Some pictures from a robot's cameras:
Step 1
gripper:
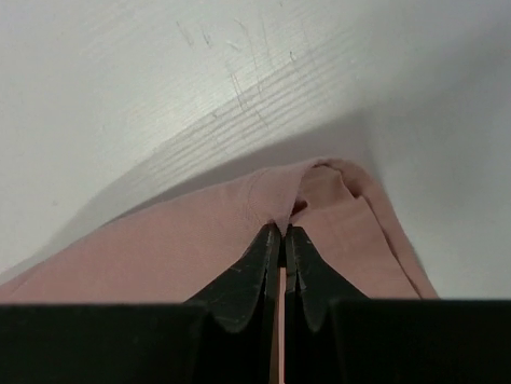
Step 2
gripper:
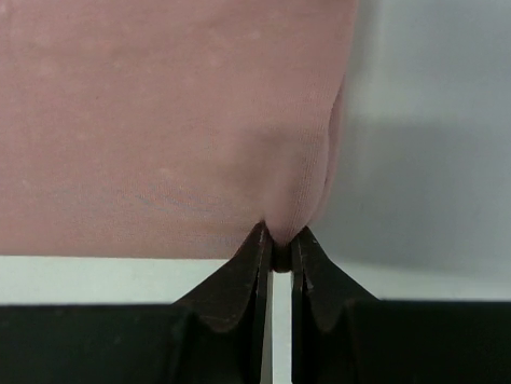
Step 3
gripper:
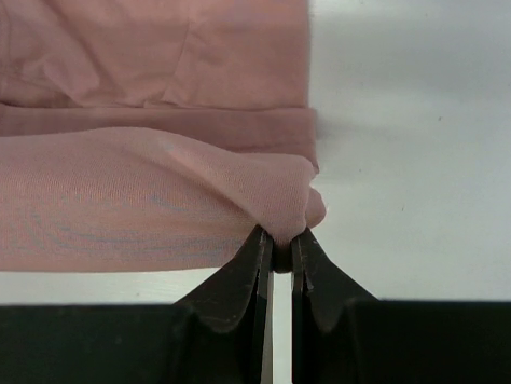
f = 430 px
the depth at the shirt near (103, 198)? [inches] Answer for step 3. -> The camera sees the shirt near (103, 198) at a depth of 6.1 inches.
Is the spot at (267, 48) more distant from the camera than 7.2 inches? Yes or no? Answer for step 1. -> Yes
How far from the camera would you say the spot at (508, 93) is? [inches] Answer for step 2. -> The camera sees the spot at (508, 93) at a depth of 4.9 inches.
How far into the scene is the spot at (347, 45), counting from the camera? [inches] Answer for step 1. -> Relative to the camera, the spot at (347, 45) sits at a depth of 8.6 inches.
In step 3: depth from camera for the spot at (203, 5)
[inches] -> The distance from the camera to the spot at (203, 5) is 10.2 inches.
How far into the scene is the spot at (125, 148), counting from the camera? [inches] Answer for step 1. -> The spot at (125, 148) appears at a camera distance of 10.4 inches.
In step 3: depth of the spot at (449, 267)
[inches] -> The estimated depth of the spot at (449, 267) from the camera is 12.4 inches.
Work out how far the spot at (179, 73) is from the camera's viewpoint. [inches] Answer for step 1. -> The z-distance from the camera to the spot at (179, 73) is 9.6 inches.
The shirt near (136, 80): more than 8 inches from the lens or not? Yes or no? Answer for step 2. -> No
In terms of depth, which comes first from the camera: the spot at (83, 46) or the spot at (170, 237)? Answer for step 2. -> Between the spot at (83, 46) and the spot at (170, 237), the one closer to the camera is the spot at (83, 46).
